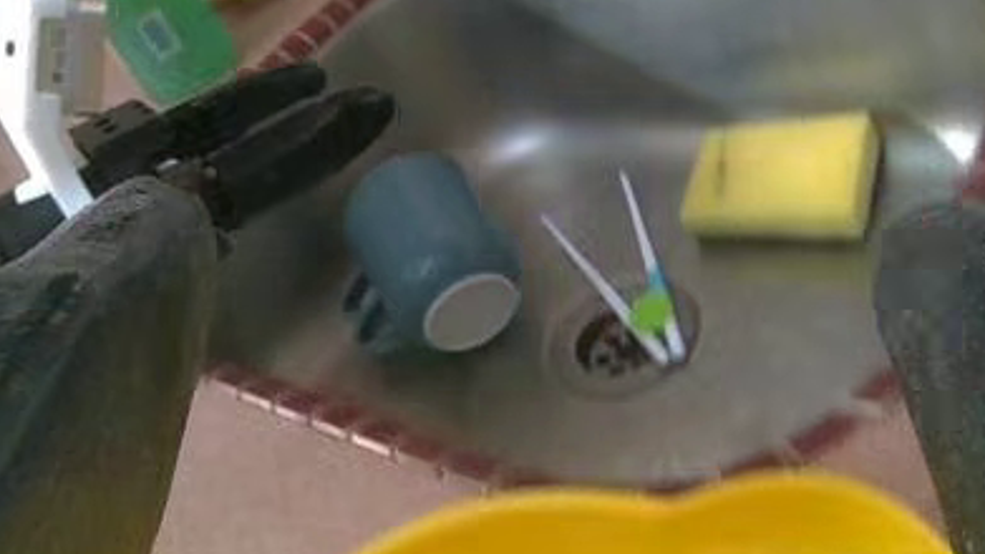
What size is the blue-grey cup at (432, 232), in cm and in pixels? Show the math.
Real size ≈ 12.0 cm
Edge pixels: (428, 151), (438, 350)
Size in pixels = √((438 - 428)² + (350 - 151)²) = 199 px
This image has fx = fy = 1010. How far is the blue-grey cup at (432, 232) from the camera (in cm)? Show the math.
Distance = focal length × real size / size in pixels = 1010 × 12.0 / 199 = 60.9 cm
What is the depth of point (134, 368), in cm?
7.8
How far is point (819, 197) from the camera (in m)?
0.506
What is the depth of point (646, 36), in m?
0.580
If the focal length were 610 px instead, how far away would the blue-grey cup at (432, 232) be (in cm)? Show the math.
Distance = focal length × real size / size in pixels = 610 × 12.0 / 199 = 36.8 cm
